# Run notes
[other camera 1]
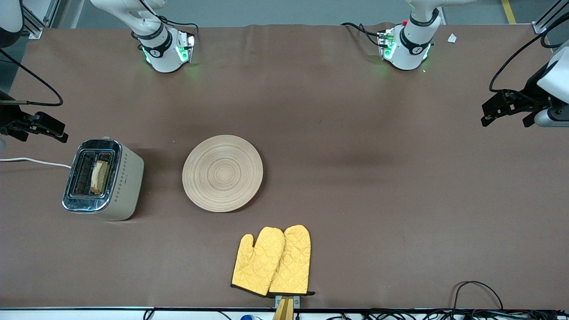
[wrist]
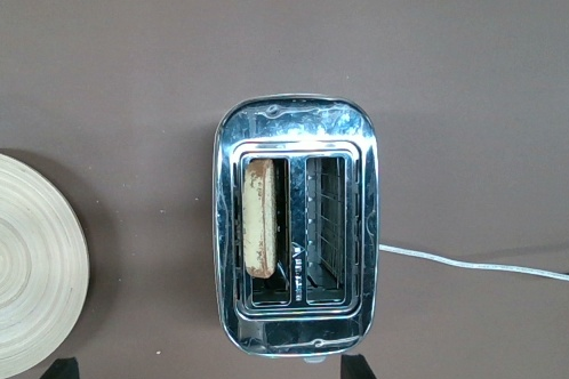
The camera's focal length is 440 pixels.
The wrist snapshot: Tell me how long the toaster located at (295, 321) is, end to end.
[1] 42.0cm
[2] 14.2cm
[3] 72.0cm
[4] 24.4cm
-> 4
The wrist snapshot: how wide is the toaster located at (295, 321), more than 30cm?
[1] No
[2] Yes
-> 1
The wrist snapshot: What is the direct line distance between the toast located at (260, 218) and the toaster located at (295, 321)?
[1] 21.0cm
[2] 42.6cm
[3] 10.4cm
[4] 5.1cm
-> 3
